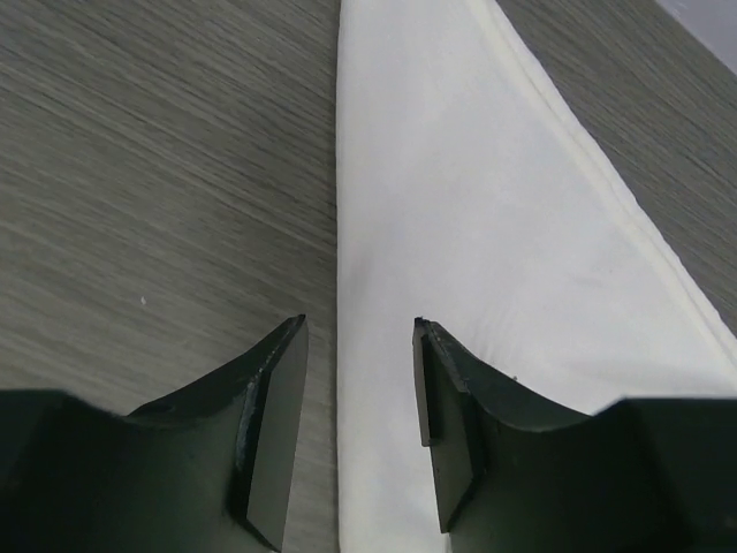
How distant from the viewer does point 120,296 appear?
0.185 m

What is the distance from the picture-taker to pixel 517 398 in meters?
0.081

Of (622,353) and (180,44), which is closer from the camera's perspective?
(180,44)

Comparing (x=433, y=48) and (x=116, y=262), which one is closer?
(x=116, y=262)

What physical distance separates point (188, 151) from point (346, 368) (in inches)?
4.62

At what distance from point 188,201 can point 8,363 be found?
0.094m

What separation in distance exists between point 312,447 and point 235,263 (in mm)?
93

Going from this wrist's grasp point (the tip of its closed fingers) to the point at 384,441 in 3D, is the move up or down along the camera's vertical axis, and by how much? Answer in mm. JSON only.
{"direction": "down", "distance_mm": 62}

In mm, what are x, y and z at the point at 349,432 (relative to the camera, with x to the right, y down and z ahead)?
(-10, 74, 214)

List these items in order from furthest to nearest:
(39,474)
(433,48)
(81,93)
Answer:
(433,48), (81,93), (39,474)

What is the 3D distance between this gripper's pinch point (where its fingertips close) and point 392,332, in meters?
0.066

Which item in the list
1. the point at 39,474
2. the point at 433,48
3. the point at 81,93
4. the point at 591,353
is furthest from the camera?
the point at 591,353

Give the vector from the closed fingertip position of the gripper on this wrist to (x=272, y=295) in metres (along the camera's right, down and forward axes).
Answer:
(-0.041, -0.009, 0.052)

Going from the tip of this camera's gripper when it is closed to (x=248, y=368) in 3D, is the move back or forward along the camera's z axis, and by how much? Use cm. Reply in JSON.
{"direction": "back", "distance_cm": 5.3}

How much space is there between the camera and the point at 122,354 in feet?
0.612

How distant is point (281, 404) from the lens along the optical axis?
0.104 m

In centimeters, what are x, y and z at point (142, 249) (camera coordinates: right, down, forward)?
(-9.4, -1.1, 18.6)

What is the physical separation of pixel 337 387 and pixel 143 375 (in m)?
0.084

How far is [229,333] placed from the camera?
0.648 ft

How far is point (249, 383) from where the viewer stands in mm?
88

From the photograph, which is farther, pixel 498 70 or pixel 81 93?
pixel 498 70

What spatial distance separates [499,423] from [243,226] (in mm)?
159

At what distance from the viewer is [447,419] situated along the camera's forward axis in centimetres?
9.7

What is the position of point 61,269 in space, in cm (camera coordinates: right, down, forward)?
(-12.3, -0.3, 17.8)

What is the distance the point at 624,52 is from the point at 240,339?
0.824 ft

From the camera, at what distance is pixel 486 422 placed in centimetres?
6.6

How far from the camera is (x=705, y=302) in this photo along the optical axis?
0.268 metres
